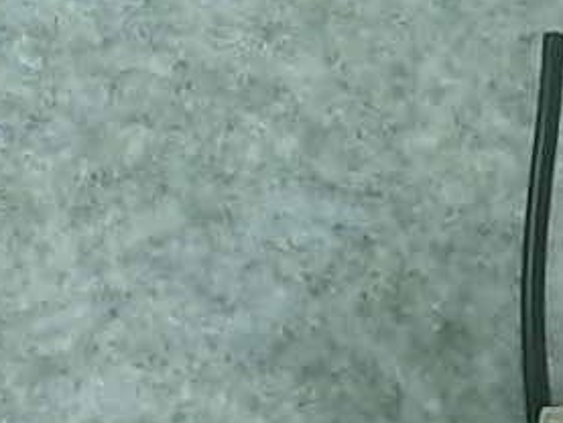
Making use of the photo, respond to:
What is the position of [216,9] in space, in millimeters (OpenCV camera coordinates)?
(-16, -50, 234)

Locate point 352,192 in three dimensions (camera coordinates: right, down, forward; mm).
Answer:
(16, -4, 211)

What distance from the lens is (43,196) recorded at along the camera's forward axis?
0.641ft

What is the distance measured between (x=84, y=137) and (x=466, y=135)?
0.090m

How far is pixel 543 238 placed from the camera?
8.29 inches

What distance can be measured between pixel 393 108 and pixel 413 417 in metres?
0.078

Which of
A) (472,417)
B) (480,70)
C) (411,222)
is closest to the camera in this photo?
(472,417)

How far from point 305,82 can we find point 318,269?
0.051 meters

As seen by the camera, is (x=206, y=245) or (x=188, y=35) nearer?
(x=206, y=245)

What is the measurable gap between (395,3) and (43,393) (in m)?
0.137

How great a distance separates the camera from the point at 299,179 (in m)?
0.210

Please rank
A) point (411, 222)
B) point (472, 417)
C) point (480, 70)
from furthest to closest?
point (480, 70), point (411, 222), point (472, 417)

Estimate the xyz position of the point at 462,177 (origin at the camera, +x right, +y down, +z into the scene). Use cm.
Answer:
(4.1, -0.7, 21.8)

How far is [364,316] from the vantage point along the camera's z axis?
0.636 feet

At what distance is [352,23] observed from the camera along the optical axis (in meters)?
0.239

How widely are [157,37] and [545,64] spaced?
0.097 m

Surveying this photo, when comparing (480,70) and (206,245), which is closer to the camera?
(206,245)

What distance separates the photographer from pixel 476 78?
23.6 centimetres

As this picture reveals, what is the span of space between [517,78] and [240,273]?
9.2cm

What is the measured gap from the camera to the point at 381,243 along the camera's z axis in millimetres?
205

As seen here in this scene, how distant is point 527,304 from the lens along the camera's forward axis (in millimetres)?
200

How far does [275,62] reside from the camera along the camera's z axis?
228 millimetres
